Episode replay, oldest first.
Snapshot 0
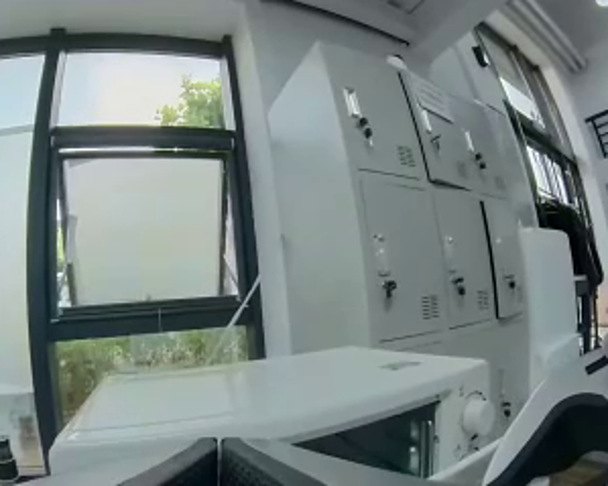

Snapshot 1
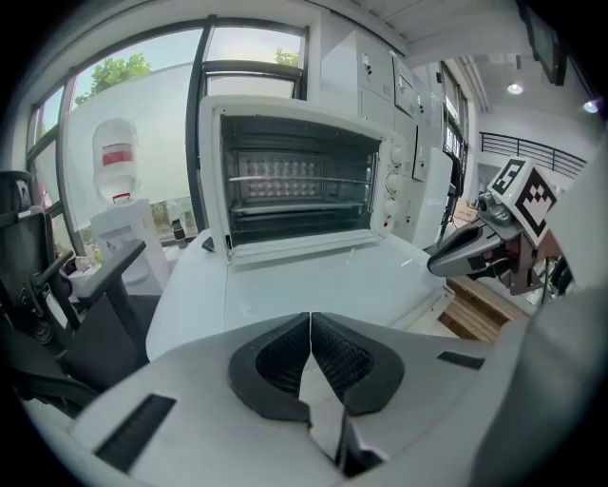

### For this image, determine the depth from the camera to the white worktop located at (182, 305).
15.6 cm.

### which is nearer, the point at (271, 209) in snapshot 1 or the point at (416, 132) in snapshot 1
The point at (271, 209) in snapshot 1.

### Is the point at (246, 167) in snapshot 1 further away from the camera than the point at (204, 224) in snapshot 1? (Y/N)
N.

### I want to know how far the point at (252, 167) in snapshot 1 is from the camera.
38.9 cm.

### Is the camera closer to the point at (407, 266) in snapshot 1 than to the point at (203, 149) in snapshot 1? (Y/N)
N.

